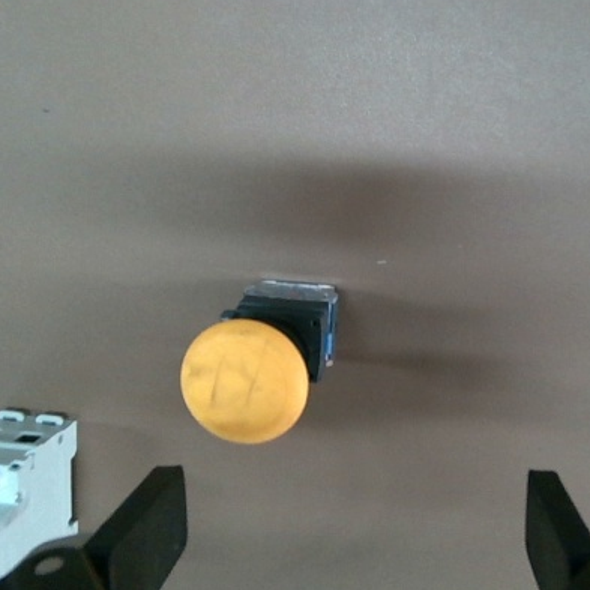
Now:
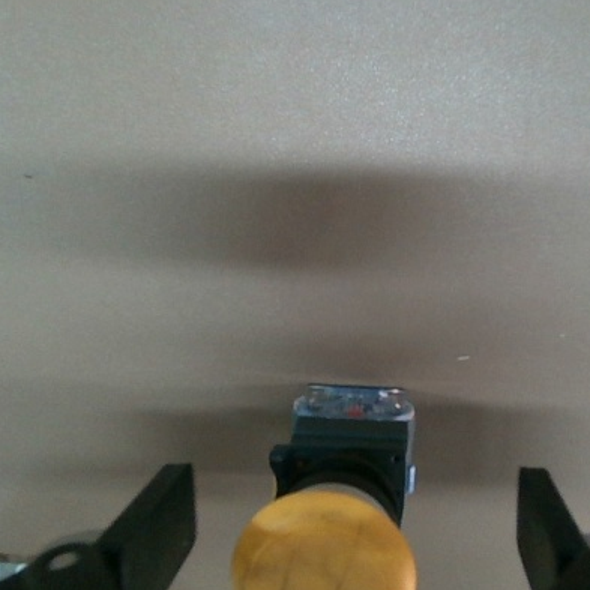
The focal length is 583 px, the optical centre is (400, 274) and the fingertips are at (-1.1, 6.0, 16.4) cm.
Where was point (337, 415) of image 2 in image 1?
[276, 296]
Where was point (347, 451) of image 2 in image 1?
[278, 315]
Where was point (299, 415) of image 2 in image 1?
[247, 294]
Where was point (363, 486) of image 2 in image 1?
[283, 332]
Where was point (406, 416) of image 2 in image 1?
[329, 300]
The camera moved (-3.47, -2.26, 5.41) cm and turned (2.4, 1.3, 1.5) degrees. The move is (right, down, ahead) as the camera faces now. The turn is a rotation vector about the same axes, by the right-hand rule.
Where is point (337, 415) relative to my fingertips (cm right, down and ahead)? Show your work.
Same point in image 1: (276, 296)
Lens distortion: small
Corrected for the turn = (276, 296) rotated by (-2.4, -1.3, -1.5) degrees = (263, 324)
Shift in y = 324 - 415 = -91 px
Pixels from centre = 324 - 274 = 50 px
Depth = (focal length * move down - pixels from centre * move ahead) / shift = (583 * (-2.26) - 50 * 5.41) / (-91) = (-1317.58 - 270.5) / (-91) = -1588.08 / (-91) = 17.5 cm
Right of the camera = (x - centre x) * depth / focal length = (337 - 400) * 17.5 / 583 = -1.9 cm
Down from the camera = (y - centre y) * depth / focal length = (415 - 274) * 17.5 / 583 = 4.2 cm
Offset = (right, down, depth) - fingertips = (-1.9, 4.2, 17.5) - (-1.1, 6.0, 16.4) = (-0.8, -1.8, 1.1) cm
Between the fingers? maybe
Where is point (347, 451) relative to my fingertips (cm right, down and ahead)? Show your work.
Same point in image 1: (278, 315)
Lens distortion: small
Corrected for the turn = (278, 315) rotated by (-2.4, -1.3, -1.5) degrees = (265, 343)
Shift in y = 343 - 451 = -108 px
Pixels from centre = 343 - 274 = 69 px
Depth = (focal length * move down - pixels from centre * move ahead) / shift = (583 * (-2.26) - 69 * 5.41) / (-108) = (-1317.58 - 373.29) / (-108) = -1690.87 / (-108) = 15.7 cm
Right of the camera = (x - centre x) * depth / focal length = (347 - 400) * 15.7 / 583 = -1.4 cm
Down from the camera = (y - centre y) * depth / focal length = (451 - 274) * 15.7 / 583 = 4.8 cm
Offset = (right, down, depth) - fingertips = (-1.4, 4.8, 15.7) - (-1.1, 6.0, 16.4) = (-0.3, -1.2, -0.7) cm
Between the fingers? maybe
